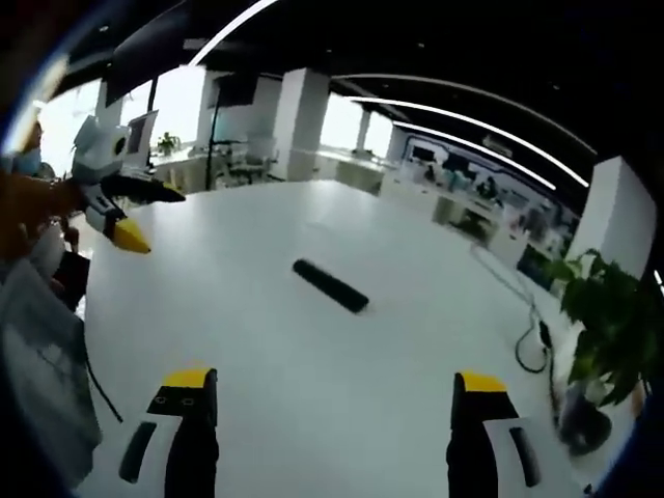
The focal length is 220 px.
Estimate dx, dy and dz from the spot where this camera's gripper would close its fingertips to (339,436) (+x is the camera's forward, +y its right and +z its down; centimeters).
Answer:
(4.6, -0.5, 11.7)

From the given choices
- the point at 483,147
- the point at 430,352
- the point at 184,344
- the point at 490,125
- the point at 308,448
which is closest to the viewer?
the point at 308,448

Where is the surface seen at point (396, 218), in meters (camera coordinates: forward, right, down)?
(0.809, 0.243, -0.182)

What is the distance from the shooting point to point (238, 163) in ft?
7.801

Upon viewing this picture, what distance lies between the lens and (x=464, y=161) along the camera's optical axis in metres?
4.104

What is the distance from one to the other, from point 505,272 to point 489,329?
1.439ft

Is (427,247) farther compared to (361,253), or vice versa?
(427,247)

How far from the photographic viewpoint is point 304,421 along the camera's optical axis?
0.181 metres

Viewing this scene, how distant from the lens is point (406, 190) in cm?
242.6

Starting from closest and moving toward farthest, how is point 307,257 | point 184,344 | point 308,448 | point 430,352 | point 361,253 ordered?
1. point 308,448
2. point 184,344
3. point 430,352
4. point 307,257
5. point 361,253

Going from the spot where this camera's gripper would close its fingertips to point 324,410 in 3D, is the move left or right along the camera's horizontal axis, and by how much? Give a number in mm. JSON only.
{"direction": "left", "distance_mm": 21}

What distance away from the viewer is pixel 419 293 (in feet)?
1.365

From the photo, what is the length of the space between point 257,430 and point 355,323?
203mm

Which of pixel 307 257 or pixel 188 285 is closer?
pixel 188 285

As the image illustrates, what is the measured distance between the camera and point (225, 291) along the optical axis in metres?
0.315

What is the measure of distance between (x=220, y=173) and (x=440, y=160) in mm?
4770

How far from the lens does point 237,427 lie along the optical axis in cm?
15.6

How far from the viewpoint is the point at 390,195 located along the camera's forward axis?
2577 millimetres

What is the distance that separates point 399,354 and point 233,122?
3.855 m

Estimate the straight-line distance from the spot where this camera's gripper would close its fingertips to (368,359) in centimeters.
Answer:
15.7

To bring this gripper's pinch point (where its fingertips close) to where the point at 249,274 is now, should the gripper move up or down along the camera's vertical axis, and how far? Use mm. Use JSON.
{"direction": "up", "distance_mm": 40}

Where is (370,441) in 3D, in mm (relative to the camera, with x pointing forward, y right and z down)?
(171, 38, 182)

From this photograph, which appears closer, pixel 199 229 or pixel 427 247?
pixel 199 229

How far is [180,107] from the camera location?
1.799 metres

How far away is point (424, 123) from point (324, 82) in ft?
9.015

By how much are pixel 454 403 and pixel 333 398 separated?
17.2 centimetres

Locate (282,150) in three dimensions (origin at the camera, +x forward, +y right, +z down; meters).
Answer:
(3.404, -0.892, -2.010)
